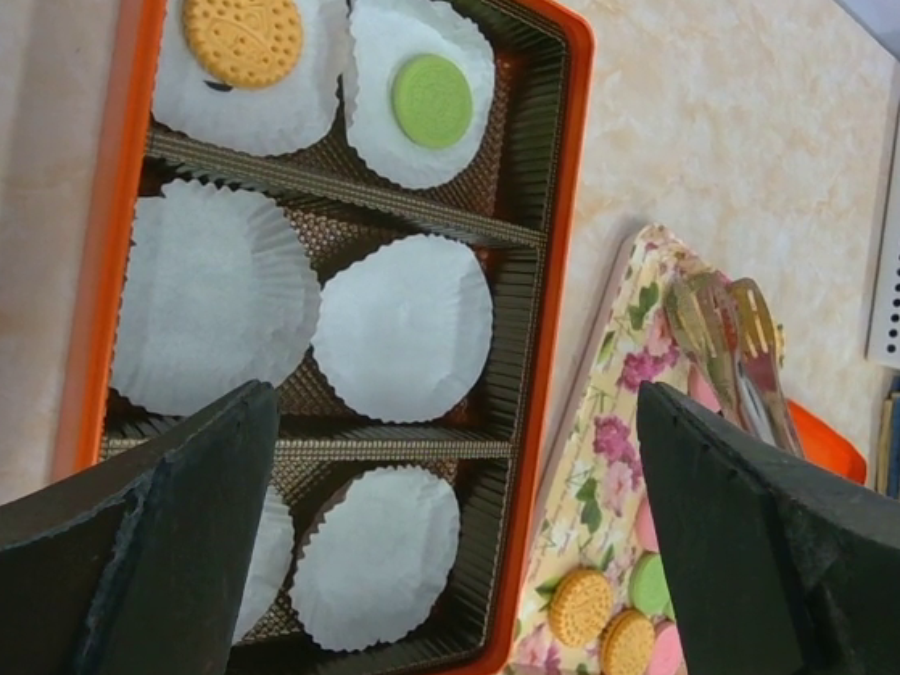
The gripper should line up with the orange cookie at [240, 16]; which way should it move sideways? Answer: left
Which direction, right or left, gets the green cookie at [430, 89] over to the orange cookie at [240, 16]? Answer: left
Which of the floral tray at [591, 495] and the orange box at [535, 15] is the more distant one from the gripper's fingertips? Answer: the floral tray
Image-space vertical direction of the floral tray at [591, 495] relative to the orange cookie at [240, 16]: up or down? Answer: down
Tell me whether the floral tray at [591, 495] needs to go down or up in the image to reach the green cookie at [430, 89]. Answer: up
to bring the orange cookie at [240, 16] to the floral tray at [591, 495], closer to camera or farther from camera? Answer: farther
